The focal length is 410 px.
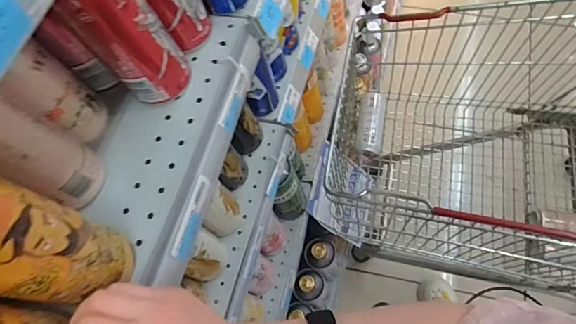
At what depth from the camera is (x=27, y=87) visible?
13.81 inches

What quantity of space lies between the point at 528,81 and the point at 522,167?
0.211 metres

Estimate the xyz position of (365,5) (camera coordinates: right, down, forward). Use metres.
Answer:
(0.258, -0.514, 1.305)

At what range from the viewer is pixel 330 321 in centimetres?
34.7

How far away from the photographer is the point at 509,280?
0.859 metres

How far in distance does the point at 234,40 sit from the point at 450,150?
2.271 feet

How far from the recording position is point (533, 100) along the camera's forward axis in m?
0.920

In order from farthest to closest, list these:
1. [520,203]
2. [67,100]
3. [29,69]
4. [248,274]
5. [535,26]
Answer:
[520,203] > [535,26] > [248,274] > [67,100] > [29,69]

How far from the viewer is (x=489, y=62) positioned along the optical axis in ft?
2.734

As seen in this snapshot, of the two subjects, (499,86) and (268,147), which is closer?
(268,147)

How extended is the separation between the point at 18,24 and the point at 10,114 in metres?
0.129

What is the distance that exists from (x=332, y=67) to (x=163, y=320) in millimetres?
817

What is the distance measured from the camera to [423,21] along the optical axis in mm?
758

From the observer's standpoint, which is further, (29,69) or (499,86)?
(499,86)

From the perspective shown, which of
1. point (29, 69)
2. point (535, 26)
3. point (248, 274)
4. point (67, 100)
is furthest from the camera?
point (535, 26)

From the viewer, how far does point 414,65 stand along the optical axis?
2.915 feet

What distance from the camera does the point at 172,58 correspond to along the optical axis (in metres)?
0.408

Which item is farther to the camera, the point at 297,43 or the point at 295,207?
the point at 295,207

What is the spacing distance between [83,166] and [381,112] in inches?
29.13

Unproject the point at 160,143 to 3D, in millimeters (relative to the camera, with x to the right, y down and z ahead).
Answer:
(-123, -19, 427)

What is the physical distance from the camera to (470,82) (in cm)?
90.9

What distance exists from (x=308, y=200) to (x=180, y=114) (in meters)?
0.546

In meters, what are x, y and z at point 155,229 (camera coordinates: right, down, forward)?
(-0.116, 0.060, 0.393)
